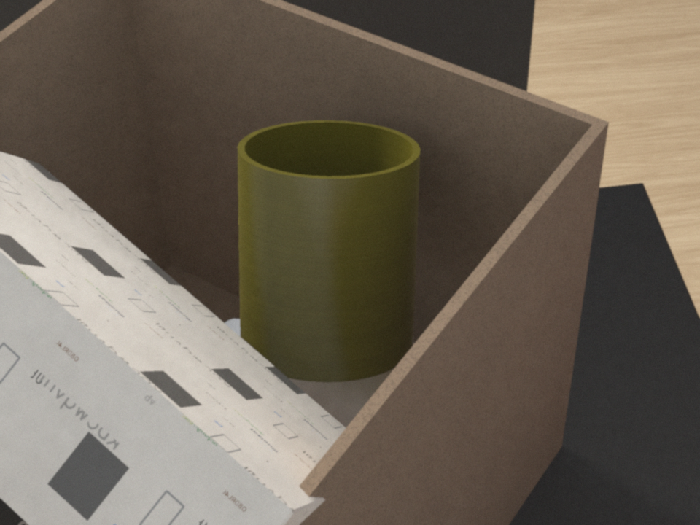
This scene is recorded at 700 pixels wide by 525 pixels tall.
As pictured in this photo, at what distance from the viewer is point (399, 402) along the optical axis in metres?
0.51

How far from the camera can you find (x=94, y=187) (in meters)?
0.75

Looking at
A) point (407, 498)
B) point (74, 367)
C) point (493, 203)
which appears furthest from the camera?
point (493, 203)

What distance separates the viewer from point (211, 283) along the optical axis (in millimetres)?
834

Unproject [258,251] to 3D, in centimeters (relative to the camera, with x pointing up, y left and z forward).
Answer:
(0.5, 3.9, 60.6)

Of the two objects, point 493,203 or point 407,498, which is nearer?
point 407,498

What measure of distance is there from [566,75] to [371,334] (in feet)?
6.12

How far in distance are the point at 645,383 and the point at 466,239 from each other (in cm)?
16.2

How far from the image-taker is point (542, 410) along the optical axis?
0.69m

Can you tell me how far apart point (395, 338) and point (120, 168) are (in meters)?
0.21

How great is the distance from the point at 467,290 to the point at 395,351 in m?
0.10

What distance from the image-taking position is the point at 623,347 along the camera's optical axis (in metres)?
0.80

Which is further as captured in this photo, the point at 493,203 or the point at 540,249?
the point at 493,203

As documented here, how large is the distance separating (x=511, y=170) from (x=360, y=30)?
9.2 centimetres

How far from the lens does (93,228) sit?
59.8 cm

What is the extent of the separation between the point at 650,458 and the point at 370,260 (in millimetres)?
232

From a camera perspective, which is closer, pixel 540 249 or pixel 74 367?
pixel 74 367

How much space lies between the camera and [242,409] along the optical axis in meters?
0.51

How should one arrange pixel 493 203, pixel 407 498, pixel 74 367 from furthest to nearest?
pixel 493 203
pixel 407 498
pixel 74 367

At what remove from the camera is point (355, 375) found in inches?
24.30

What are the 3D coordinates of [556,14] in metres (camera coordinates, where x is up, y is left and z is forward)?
(0.439, -0.365, 2.532)

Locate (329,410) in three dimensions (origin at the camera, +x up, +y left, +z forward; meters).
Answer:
(-0.069, 0.010, 0.669)

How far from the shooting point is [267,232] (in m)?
0.60
